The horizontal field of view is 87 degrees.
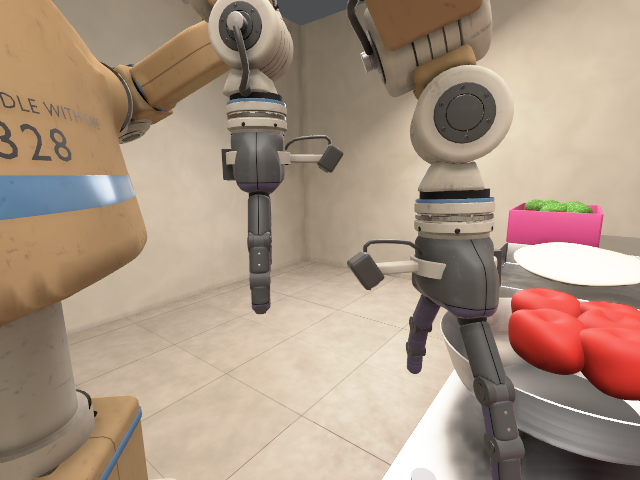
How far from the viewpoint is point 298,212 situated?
452.5 cm

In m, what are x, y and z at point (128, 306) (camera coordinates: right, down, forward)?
(-1.655, 0.575, 2.902)

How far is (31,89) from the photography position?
29.3 centimetres

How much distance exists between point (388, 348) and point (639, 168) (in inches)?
91.61

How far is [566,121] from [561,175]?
1.422ft

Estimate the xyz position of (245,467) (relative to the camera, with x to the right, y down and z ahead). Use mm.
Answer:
(-308, 941, 1389)

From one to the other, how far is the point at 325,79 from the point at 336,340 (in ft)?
10.305

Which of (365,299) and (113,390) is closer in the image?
(113,390)

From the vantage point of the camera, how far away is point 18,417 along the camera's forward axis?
0.354 meters

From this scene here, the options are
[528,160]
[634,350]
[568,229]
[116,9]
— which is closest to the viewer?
[634,350]

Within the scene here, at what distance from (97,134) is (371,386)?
1878mm

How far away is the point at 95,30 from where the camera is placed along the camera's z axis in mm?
2498

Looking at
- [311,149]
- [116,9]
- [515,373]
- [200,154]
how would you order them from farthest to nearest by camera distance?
[311,149]
[200,154]
[116,9]
[515,373]

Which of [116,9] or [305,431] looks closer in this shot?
[305,431]

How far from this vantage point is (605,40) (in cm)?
252.7

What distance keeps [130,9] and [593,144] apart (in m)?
3.826

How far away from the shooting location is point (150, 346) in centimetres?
238.5

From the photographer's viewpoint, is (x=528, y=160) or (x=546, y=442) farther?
(x=528, y=160)

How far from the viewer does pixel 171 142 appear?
3044mm

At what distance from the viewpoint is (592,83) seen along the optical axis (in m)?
2.610

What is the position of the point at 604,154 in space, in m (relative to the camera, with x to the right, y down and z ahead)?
(2.230, -0.670, 2.633)

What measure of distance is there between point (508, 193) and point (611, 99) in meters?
0.963

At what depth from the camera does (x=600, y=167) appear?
8.725 feet
